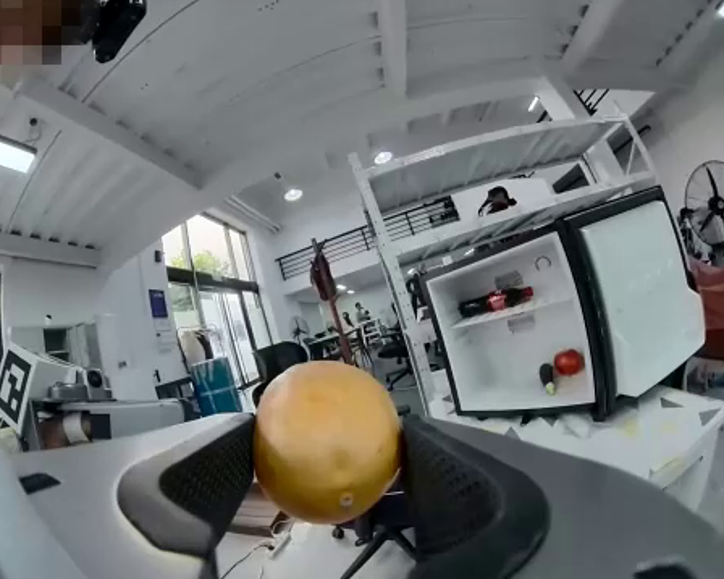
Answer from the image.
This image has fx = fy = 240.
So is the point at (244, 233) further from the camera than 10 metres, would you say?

No

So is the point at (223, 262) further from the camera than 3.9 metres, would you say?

Yes

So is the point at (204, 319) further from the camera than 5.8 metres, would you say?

No

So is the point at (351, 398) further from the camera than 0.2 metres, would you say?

No

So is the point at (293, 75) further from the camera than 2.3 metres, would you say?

No

